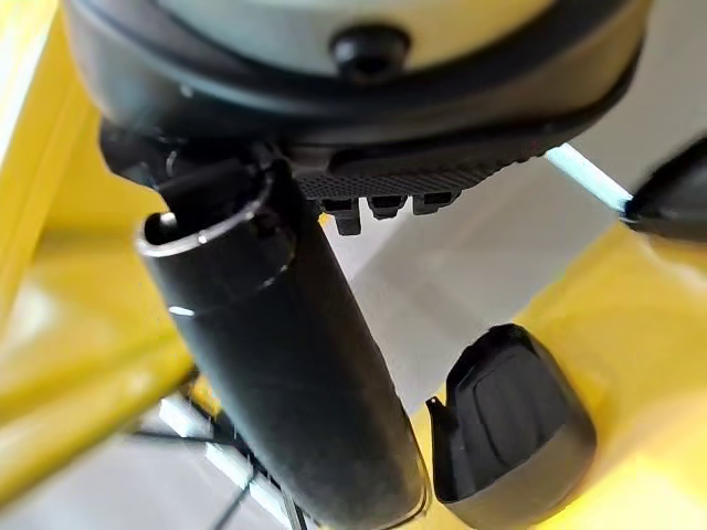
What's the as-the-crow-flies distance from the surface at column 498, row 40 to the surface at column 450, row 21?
7 mm
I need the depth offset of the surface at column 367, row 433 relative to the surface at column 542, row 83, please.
34 mm
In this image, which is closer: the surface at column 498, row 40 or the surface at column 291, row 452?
the surface at column 498, row 40
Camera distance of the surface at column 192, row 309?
58 mm
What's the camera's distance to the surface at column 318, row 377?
72 mm
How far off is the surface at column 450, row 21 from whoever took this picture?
43 mm
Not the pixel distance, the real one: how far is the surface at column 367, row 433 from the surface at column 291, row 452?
19 mm
